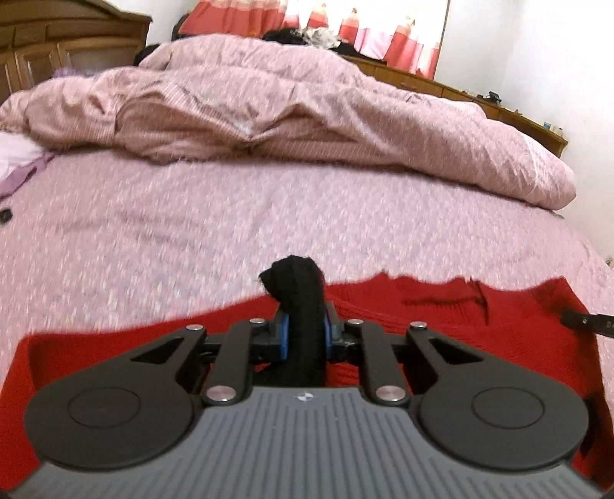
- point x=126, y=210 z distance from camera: 13.8 in
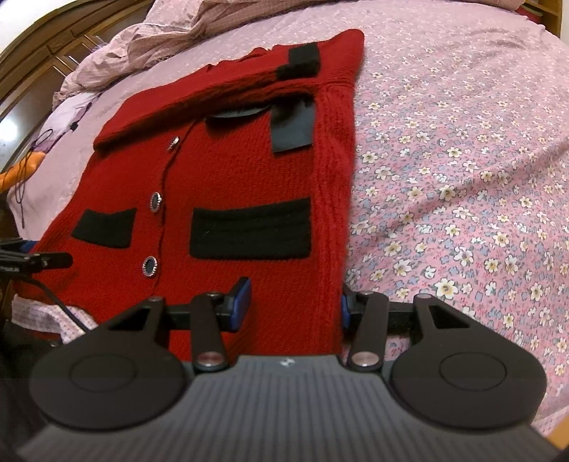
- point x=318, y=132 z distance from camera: 7.7 in
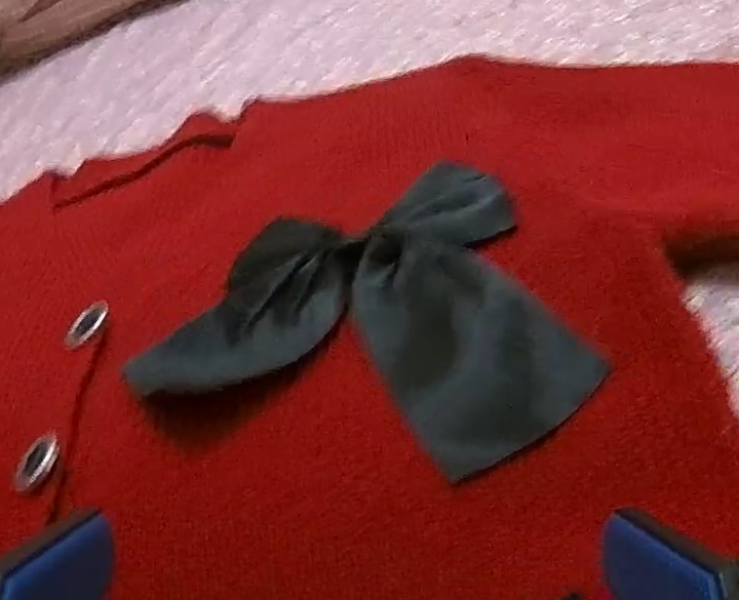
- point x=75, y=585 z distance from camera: 4.1 in
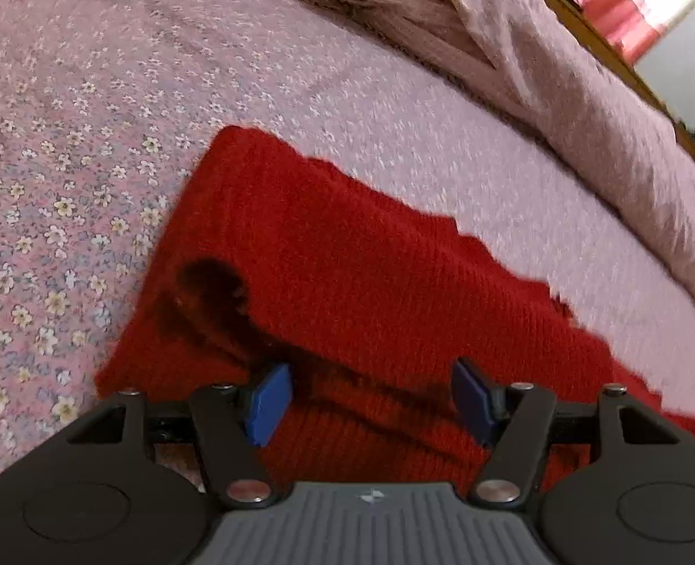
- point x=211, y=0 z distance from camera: 14.5 in
